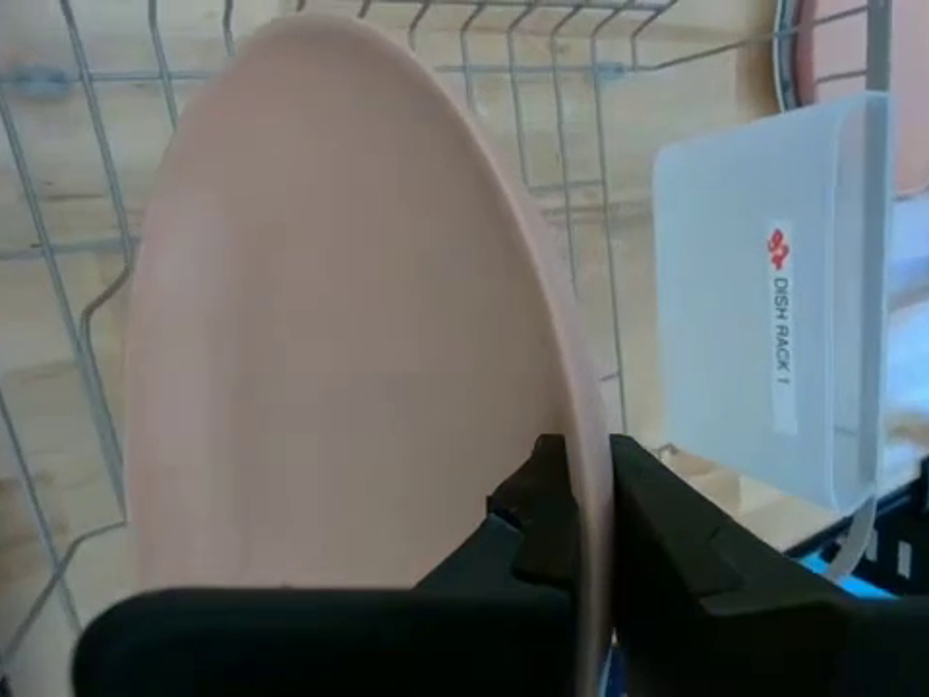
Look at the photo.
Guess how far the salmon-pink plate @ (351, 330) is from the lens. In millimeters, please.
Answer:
around 154mm
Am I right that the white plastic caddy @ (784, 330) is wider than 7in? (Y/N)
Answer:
N
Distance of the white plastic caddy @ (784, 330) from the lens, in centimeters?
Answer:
around 33.6cm
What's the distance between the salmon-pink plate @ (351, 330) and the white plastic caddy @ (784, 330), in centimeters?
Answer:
around 26.1cm
